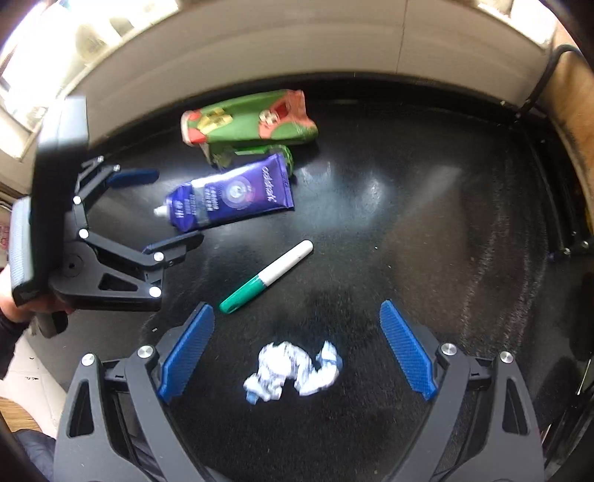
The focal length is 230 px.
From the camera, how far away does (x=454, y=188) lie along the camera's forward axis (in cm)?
19.9

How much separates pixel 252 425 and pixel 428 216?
0.265 meters

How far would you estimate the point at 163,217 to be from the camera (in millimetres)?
233

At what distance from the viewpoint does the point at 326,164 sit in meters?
0.222

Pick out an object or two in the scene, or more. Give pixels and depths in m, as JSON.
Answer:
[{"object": "white wall", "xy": [297, 48], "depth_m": 0.184}, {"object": "crumpled white wrapper", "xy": [293, 371], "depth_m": 0.154}]

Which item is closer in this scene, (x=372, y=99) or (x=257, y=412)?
(x=257, y=412)

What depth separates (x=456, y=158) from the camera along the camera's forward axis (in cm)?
20.8

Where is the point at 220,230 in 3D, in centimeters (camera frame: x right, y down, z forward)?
(-7.8, -1.3, 21.8)

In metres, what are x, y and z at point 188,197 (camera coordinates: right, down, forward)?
(-0.111, -0.047, 0.209)

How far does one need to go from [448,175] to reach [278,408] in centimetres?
29.2

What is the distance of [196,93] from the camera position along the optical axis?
23.6cm

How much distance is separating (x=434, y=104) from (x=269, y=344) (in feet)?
1.127

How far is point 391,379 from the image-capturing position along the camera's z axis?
0.162m

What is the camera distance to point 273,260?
0.665ft

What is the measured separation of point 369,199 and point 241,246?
0.129m

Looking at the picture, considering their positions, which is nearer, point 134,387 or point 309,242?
point 134,387

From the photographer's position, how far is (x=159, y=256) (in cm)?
13.1
